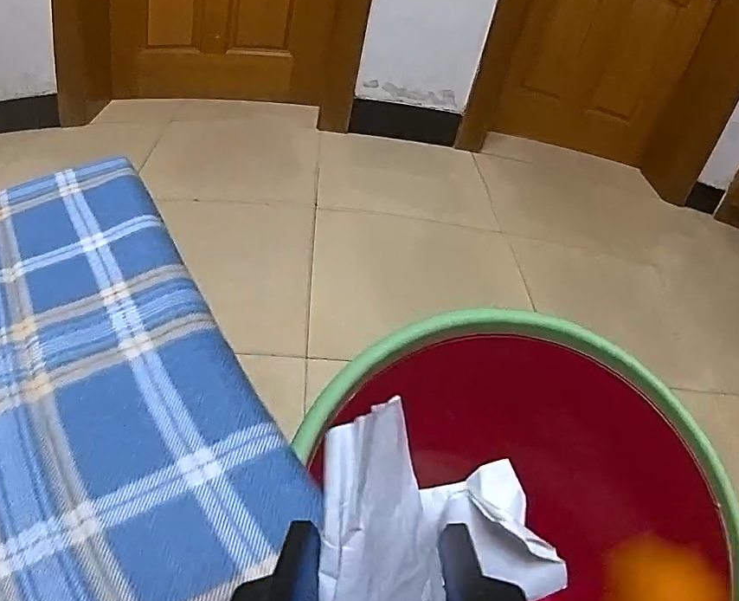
distance from camera to the red bucket seen at <568, 426>	12.7 inches.
the spot at <232, 335> or the white paper seen at <394, 520> farther away	The spot at <232, 335>.
the spot at <502, 106> camera range	72.9 inches.
depth reading for the spot at <293, 352>	38.0 inches.
viewer distance to the spot at <612, 398>	11.6 inches.
range to the spot at <603, 465>	12.4 inches.
estimated 3D distance, the red bucket seen at <568, 426> to the spot at <386, 395>	5.2 inches.
